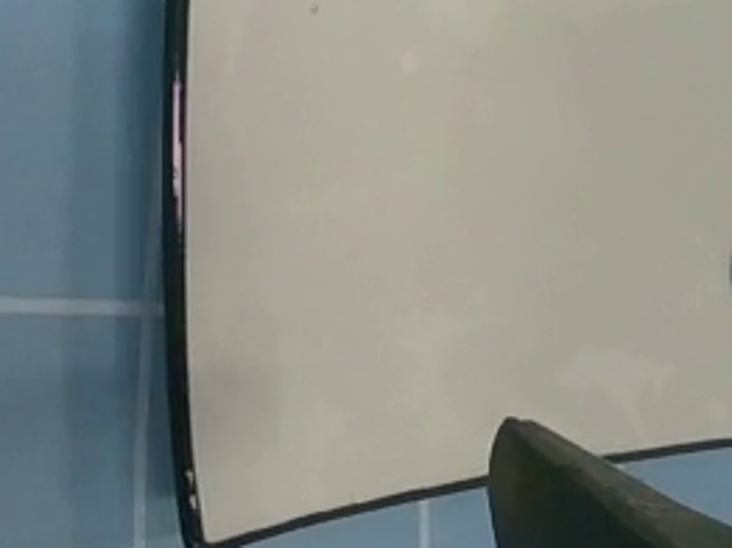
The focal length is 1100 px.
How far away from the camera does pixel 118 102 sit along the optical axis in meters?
0.204

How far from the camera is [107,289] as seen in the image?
8.12 inches

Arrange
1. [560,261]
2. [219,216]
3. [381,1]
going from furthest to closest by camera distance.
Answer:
[560,261]
[381,1]
[219,216]

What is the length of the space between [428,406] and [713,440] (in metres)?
0.126

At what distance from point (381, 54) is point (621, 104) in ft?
0.276

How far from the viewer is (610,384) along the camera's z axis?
31.0cm

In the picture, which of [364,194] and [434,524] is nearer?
[364,194]

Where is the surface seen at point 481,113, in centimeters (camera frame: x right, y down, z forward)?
(2.6, -3.7, 26.3)

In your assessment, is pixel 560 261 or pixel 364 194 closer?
pixel 364 194

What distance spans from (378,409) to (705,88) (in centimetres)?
14.0

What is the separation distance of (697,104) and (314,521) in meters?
0.163

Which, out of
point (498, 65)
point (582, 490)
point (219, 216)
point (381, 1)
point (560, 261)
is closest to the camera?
point (582, 490)

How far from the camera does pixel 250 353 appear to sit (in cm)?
22.5

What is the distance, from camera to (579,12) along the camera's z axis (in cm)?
28.1

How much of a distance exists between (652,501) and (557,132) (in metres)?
0.179

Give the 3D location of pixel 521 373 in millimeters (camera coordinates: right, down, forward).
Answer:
(38, 25, 284)

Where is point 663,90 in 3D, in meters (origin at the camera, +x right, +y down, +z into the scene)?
(0.078, -0.049, 0.308)

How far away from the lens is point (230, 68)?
0.703 feet

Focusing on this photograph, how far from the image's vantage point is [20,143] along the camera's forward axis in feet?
0.627

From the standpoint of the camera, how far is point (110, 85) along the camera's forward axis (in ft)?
0.663

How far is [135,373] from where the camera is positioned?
21.2cm

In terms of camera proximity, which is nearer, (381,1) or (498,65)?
(381,1)

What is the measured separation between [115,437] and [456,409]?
0.302ft
